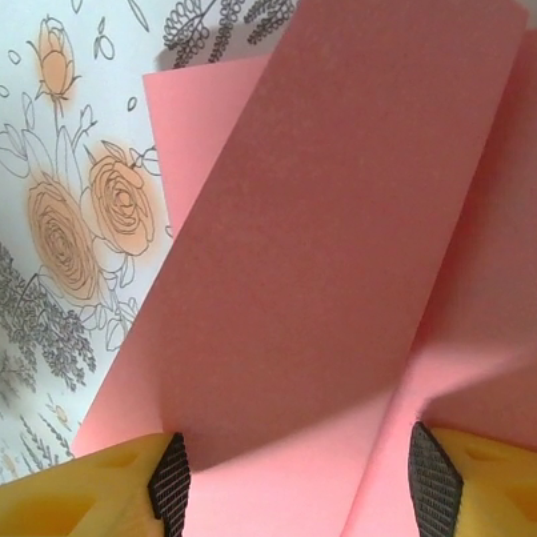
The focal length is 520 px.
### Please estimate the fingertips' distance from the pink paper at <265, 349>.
approximately 24 millimeters

